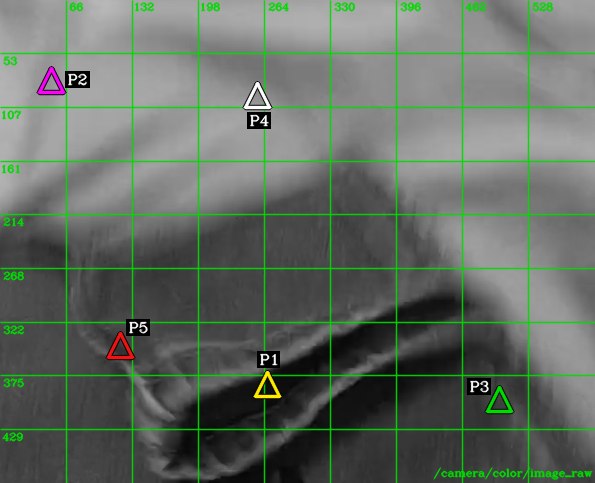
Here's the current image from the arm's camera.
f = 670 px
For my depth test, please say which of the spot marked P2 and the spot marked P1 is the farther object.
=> Between the spot marked P2 and the spot marked P1, the object deeper in the scene is the spot marked P2.
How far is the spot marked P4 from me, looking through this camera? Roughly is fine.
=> The depth of the spot marked P4 is 0.24 metres.
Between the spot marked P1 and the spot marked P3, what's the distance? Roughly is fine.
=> The spot marked P1 and the spot marked P3 are 0.05 metres apart.
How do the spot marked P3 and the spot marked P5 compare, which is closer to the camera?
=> Comparing the spot marked P3 with the spot marked P5, the nearer to the camera is the spot marked P3.
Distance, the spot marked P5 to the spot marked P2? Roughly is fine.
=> Taking depth into account, the spot marked P5 and the spot marked P2 are 0.13 metres apart.
